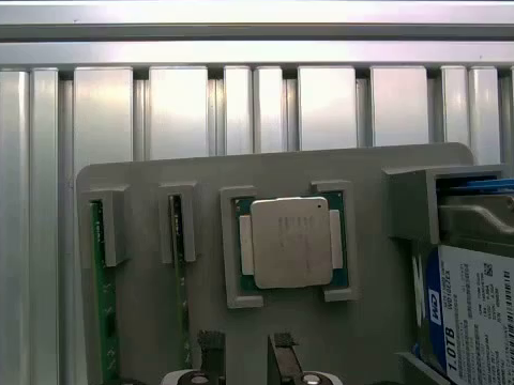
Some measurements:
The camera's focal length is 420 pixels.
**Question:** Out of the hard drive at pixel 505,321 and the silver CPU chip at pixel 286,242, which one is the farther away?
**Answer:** silver CPU chip

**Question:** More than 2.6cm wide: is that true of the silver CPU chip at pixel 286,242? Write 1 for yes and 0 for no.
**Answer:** 1

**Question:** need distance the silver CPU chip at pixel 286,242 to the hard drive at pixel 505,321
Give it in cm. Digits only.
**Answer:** 9.1

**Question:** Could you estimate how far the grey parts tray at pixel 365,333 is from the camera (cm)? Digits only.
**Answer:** 21.5

